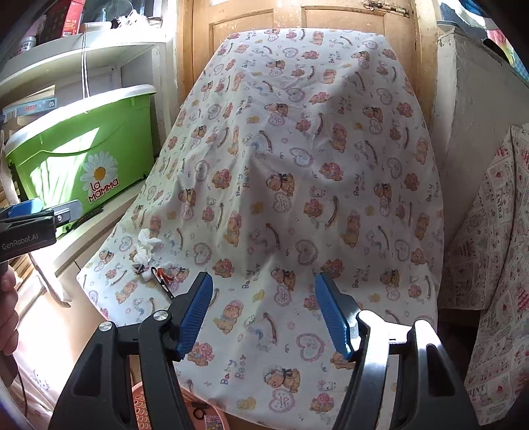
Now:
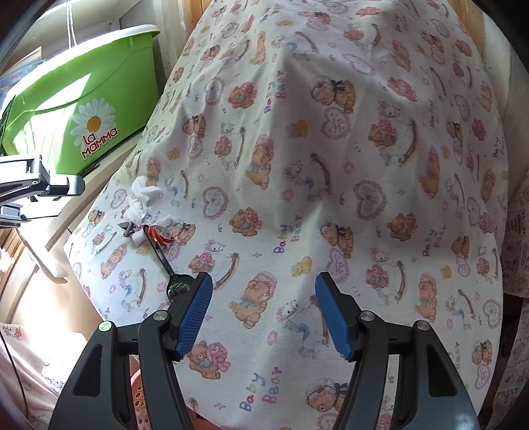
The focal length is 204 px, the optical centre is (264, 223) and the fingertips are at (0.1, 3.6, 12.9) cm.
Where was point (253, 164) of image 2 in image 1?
[228, 230]
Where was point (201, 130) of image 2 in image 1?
[193, 201]
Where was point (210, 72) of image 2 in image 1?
[199, 154]
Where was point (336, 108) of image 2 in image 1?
[282, 193]
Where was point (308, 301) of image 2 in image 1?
[262, 316]
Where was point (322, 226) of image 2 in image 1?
[272, 270]
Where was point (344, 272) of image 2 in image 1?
[288, 299]
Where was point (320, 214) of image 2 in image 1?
[271, 262]
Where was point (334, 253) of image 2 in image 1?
[280, 287]
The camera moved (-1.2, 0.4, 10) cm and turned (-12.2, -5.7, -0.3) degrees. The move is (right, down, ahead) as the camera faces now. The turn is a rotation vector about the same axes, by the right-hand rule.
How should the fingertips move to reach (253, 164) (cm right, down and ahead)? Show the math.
Same point in image 1: (228, 230)
Lens distortion: too large to triangulate
Depth ≈ 18.3 cm
Right of the camera = (x - centre x) · depth / focal length = (253 - 264) · 18.3 / 204 = -1.0 cm
Down from the camera = (y - centre y) · depth / focal length = (164 - 223) · 18.3 / 204 = -5.3 cm
From the fingertips = (right, down, depth) - fingertips = (-1.0, -5.3, 18.3) - (0.1, 3.6, 12.9) = (-1.1, -8.9, 5.4) cm
Would the fingertips close on that exact spot? no
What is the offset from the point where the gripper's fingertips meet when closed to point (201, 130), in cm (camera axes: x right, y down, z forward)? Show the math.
Same point in image 1: (193, 201)
Lens distortion: too large to triangulate
Depth ≈ 21.0 cm
Right of the camera ≈ -7.2 cm
Down from the camera ≈ -10.6 cm
From the fingertips = (right, down, depth) - fingertips = (-7.2, -10.6, 21.0) - (0.1, 3.6, 12.9) = (-7.3, -14.2, 8.1) cm
Would the fingertips close on that exact spot? no
